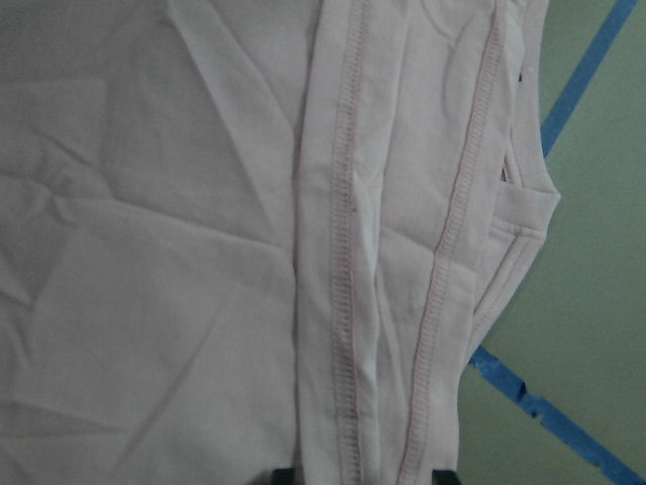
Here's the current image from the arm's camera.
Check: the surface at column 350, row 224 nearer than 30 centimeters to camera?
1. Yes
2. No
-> 1
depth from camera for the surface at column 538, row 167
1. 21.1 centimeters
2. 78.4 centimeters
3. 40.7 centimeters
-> 1
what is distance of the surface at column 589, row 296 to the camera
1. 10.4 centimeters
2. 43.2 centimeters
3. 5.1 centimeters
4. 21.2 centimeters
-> 4
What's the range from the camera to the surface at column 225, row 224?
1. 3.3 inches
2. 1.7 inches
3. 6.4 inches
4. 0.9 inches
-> 3
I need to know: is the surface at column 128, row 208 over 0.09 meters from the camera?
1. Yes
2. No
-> 1
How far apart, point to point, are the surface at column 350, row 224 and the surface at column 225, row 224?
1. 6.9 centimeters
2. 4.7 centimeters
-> 2
